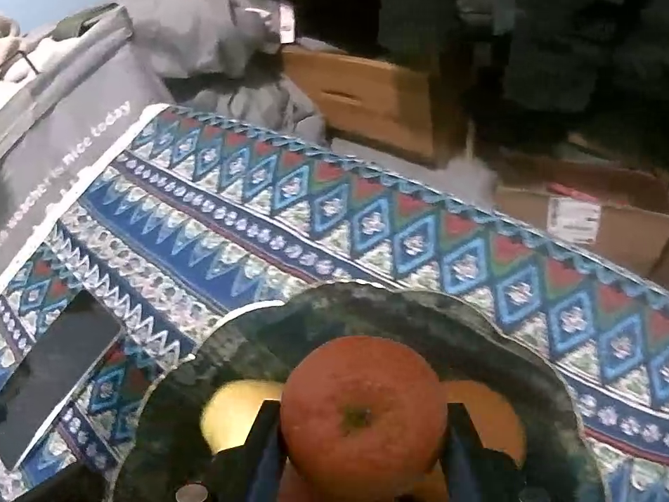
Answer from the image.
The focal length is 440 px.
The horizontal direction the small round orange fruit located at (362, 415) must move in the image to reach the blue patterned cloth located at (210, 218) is left.
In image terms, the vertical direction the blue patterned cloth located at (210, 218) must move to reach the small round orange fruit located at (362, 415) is down.
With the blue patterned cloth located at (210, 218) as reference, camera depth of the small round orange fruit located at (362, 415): closer.
